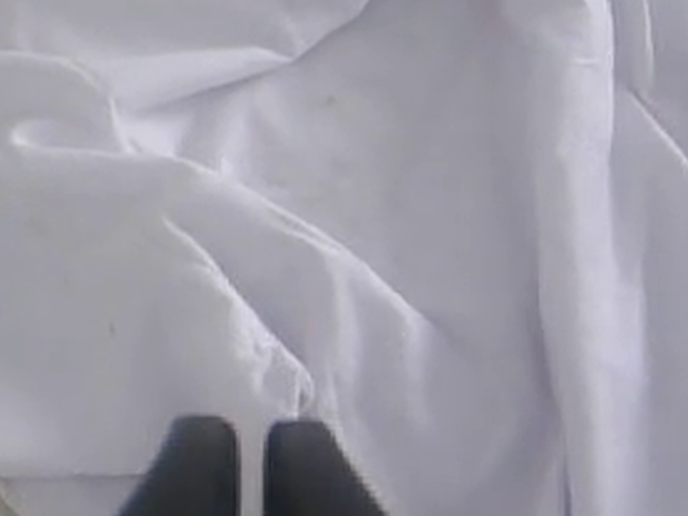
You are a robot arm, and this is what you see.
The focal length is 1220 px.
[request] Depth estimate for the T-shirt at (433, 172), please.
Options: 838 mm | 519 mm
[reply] 519 mm
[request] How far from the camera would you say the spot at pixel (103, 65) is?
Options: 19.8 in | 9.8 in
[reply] 19.8 in
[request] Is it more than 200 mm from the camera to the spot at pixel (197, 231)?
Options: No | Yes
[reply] Yes
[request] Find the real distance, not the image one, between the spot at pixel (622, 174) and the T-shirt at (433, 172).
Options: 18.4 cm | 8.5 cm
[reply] 8.5 cm
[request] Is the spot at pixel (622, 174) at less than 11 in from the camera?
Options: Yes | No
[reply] No
